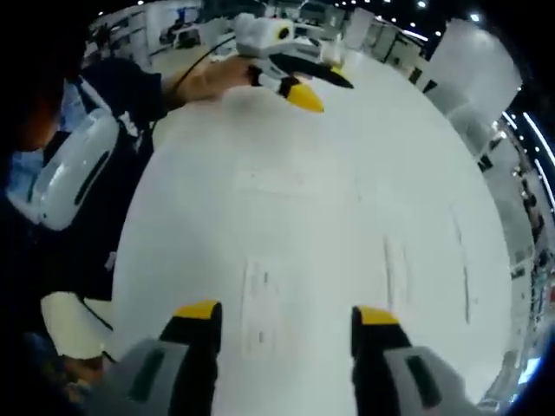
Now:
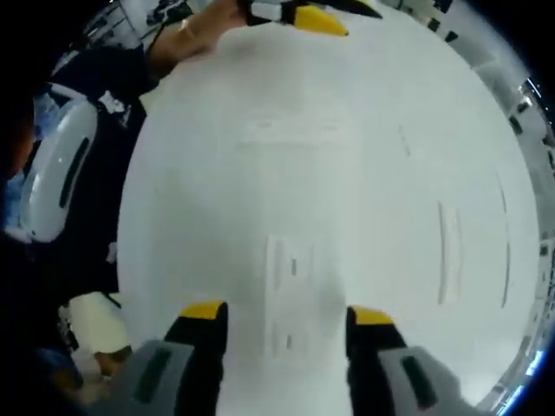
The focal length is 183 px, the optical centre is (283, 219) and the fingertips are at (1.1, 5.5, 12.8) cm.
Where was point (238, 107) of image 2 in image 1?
[235, 156]
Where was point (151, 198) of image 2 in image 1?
[155, 217]
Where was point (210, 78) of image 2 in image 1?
[215, 124]
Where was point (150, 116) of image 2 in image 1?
[160, 147]
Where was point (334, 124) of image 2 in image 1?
[307, 179]
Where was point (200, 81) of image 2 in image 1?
[207, 125]
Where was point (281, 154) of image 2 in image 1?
[264, 197]
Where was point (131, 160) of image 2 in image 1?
[139, 183]
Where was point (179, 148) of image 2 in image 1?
[184, 180]
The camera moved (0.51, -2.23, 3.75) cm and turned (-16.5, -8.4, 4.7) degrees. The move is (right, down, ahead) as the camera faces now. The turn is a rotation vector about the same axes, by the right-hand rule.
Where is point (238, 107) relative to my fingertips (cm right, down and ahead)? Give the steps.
In image 1: (235, 156)
Lens distortion: too large to triangulate
Depth by eye ≈ 14.4 cm
Right of the camera ≈ -4.2 cm
Down from the camera ≈ -10.5 cm
Offset = (right, down, depth) − fingertips = (-4.2, -10.5, 14.4) − (1.1, 5.5, 12.8) = (-5.3, -16.0, 1.6) cm
Between the fingers? no
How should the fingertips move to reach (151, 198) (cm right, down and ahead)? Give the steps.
In image 1: (155, 217)
Lens distortion: significant, but it mostly cancels in the depth
Corrected for the turn = (155, 217) rotated by (16.5, 8.4, -4.7) degrees = (186, 174)
Shift in x = 186 − 151 = 35 px
Pixels from centre = 186 − 283 = -97 px
Depth = (focal length × move right − pixels from centre × move ahead) / shift = (183 × 0.51 − (-97) × 3.75) / 35 = (93.33 − (-363.75)) / 35 = 457.08 / 35 = 13.1 cm
Right of the camera ≈ -11.8 cm
Down from the camera ≈ -1.9 cm
Offset = (right, down, depth) − fingertips = (-11.8, -1.9, 13.1) − (1.1, 5.5, 12.8) = (-12.9, -7.4, 0.3) cm
Between the fingers? no
